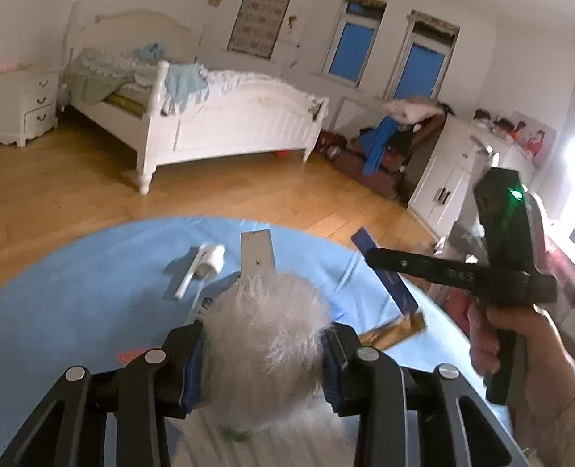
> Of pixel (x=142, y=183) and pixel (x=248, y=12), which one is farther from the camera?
My answer is pixel (x=248, y=12).
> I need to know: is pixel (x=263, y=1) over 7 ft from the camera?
Yes
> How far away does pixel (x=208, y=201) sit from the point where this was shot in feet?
4.9 ft, roughly.
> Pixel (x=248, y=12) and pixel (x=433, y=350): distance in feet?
I get 14.1 ft.
